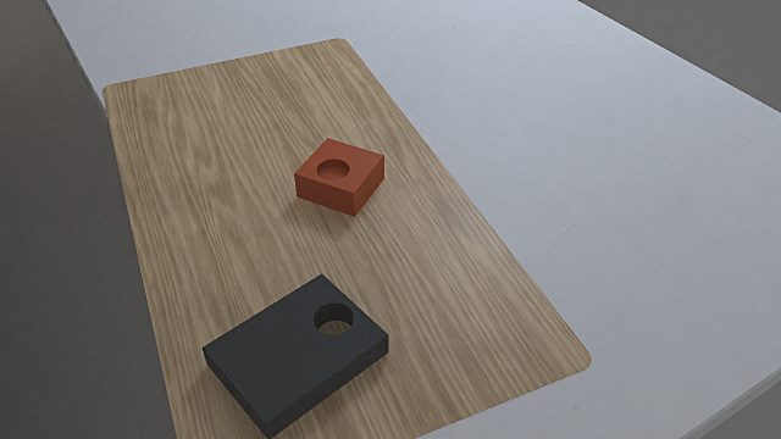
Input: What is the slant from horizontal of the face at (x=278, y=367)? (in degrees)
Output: 0°
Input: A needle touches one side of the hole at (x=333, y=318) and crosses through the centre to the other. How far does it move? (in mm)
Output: 31 mm
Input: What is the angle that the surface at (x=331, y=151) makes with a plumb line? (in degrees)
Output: 90°
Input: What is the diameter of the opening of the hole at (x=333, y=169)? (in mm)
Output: 31 mm
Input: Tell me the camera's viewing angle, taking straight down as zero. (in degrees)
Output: 46°
